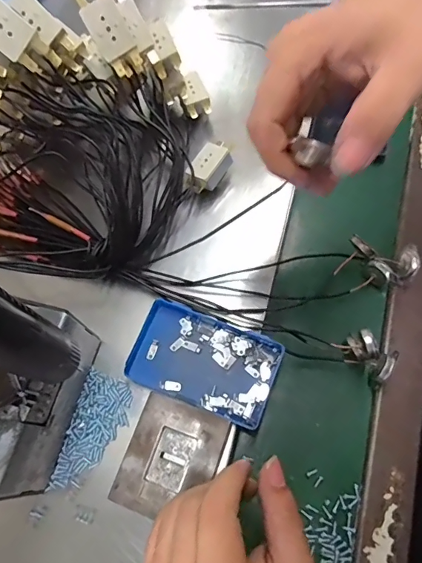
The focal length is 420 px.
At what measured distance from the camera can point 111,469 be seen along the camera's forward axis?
0.314 metres

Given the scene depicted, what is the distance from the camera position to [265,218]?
1.243 ft

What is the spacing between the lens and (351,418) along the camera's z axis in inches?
13.59

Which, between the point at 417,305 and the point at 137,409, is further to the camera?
the point at 417,305

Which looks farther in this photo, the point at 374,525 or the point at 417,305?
the point at 417,305

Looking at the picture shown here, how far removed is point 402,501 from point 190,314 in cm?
21.5

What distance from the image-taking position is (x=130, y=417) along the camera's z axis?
1.081 feet

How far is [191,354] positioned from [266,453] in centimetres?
9.8

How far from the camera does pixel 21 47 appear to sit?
0.964ft

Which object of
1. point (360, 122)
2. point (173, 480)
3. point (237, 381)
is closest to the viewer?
point (360, 122)

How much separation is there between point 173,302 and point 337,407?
16.2cm

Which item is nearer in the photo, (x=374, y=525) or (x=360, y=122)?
(x=360, y=122)

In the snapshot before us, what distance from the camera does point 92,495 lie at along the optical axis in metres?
0.308

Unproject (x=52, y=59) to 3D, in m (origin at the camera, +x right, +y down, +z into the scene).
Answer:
(-0.123, -0.171, 0.326)

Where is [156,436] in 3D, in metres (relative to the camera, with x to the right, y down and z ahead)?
(-0.039, 0.112, 0.299)

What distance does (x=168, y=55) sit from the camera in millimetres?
373

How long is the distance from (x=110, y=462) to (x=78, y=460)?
2.6 cm

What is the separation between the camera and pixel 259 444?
33.4 centimetres

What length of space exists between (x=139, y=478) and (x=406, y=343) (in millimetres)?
244

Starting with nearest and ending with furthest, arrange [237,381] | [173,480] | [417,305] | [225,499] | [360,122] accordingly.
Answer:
[360,122]
[225,499]
[173,480]
[237,381]
[417,305]

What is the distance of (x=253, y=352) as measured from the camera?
13.37 inches

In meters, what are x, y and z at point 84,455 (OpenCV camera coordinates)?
(-0.098, 0.134, 0.319)

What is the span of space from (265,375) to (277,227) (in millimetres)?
132
